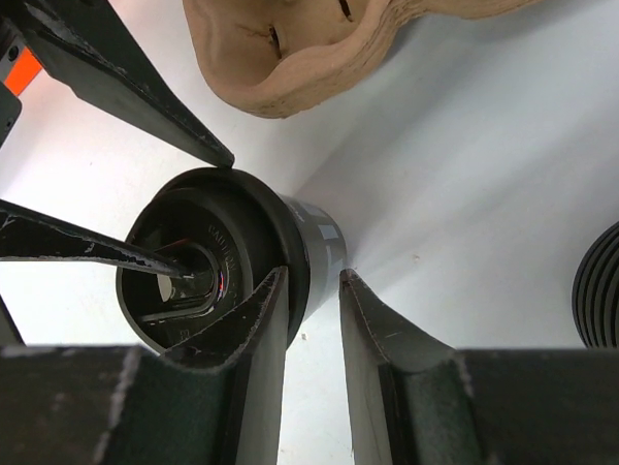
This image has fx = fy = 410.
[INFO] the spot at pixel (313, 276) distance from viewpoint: 16.5 cm
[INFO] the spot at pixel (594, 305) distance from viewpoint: 15.6 cm
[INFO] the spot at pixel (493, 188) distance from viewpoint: 21.1 cm
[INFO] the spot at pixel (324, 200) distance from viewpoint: 25.1 cm
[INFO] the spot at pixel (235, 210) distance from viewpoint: 15.5 cm
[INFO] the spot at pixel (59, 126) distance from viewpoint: 34.9 cm
